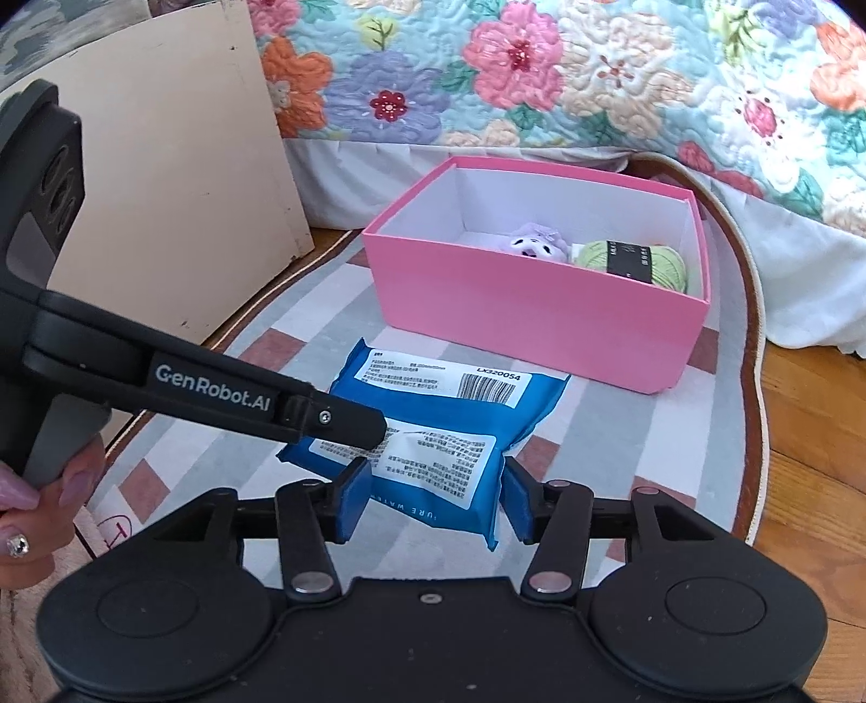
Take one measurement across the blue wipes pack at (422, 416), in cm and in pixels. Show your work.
Real size: about 6.3 cm
Endpoints: (385, 504), (447, 361)
Size in pixels = sqrt((447 - 385)^2 + (504 - 361)^2) = 156 px
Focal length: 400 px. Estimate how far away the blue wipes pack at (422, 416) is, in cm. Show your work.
Depth = focal length * real size / size in pixels = 400 * 6.3 / 156 = 16.2 cm
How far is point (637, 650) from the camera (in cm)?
3.9
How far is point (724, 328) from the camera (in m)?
0.347
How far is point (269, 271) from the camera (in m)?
0.495
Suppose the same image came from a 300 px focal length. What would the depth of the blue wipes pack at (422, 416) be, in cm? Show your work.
Depth = focal length * real size / size in pixels = 300 * 6.3 / 156 = 12.1 cm
